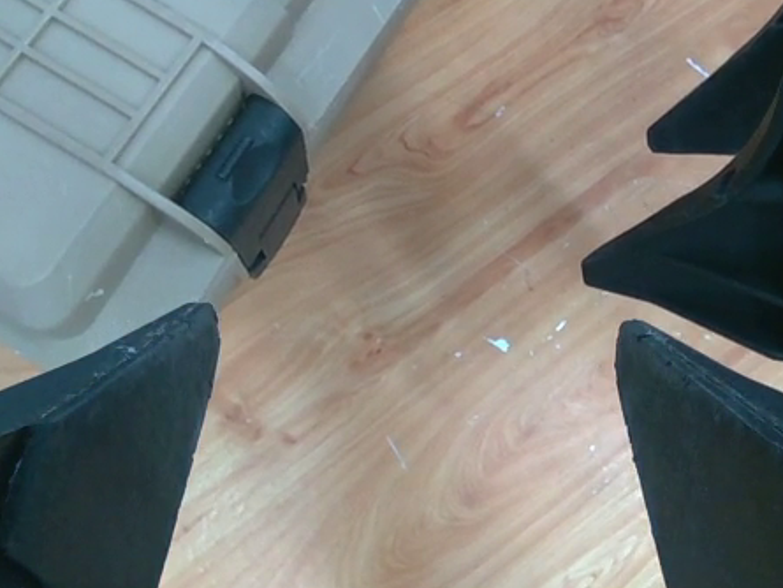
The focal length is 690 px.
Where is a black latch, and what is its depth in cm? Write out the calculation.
Location: (247, 191)
Opposite edges: (220, 235), (297, 123)
Apparent span = √((297 − 220)² + (235 − 123)²) = 136 px
True span ≈ 5.0 cm
Distance = focal length × true span ÷ apparent span = 690 × 5.0 ÷ 136 = 25.4 cm
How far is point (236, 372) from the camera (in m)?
0.422
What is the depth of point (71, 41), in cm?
23.1
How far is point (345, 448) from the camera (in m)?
0.419
